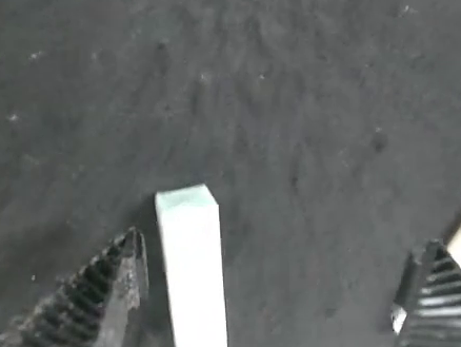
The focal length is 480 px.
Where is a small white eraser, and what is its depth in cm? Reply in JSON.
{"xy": [186, 211], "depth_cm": 13.6}
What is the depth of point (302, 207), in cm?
16.5
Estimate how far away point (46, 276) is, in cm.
14.7
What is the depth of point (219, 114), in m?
0.143
